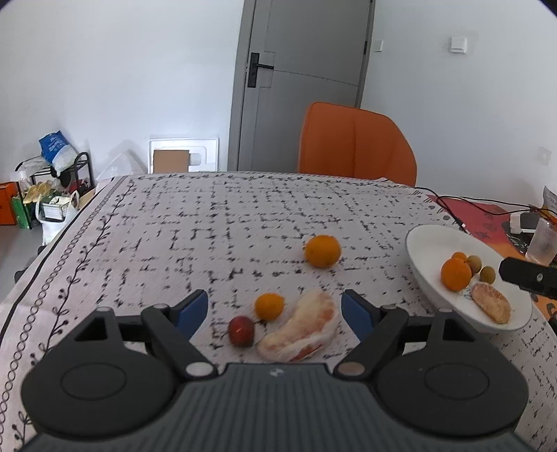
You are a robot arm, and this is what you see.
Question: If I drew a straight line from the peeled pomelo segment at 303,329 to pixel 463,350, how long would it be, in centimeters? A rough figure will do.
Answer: 15

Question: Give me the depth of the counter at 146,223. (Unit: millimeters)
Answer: 313

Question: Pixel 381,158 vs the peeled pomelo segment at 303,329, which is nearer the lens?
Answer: peeled pomelo segment at 303,329

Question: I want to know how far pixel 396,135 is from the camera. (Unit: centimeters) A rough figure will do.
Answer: 81

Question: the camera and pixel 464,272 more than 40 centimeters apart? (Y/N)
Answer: N

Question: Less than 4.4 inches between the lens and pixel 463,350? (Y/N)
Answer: Y

